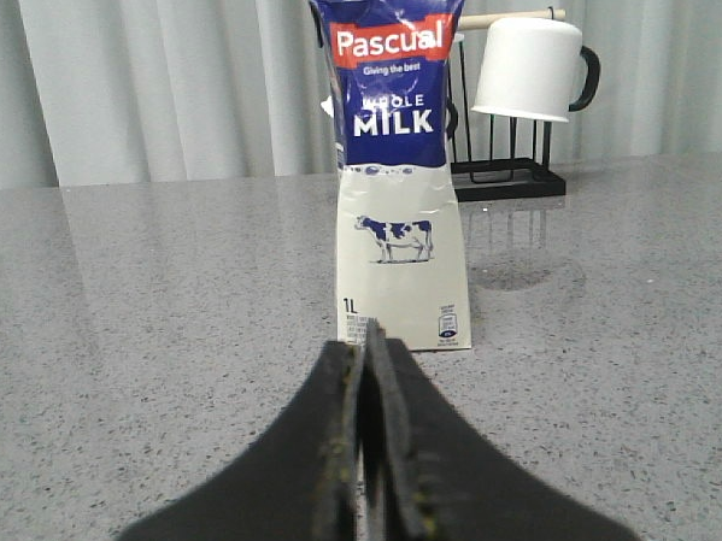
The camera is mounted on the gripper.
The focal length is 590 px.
Check whether the surface at <24, 327> lies at a greater depth than the surface at <339, 431>.
a. No
b. Yes
b
Check whether the surface at <235, 146> lies at a greater depth than the surface at <236, 429>.
a. Yes
b. No
a
Check whether the surface at <367, 42> lies at a greater depth than the surface at <59, 190>.
a. Yes
b. No
b
What is the depth value of the surface at <40, 162>?
a. 0.41 m
b. 2.88 m
c. 1.51 m
d. 0.79 m
d
What's the length of the vector from the surface at <339, 431> to the surface at <40, 162>?
a. 0.84 m
b. 0.44 m
c. 1.61 m
d. 0.23 m
a
Checking: how far is the surface at <235, 146> from the surface at <236, 429>?
a. 0.26 m
b. 2.64 m
c. 0.56 m
d. 1.22 m
c
How long would a straight line from the surface at <24, 327> to the surface at <367, 42> be?
a. 0.48 m
b. 0.18 m
c. 0.30 m
c
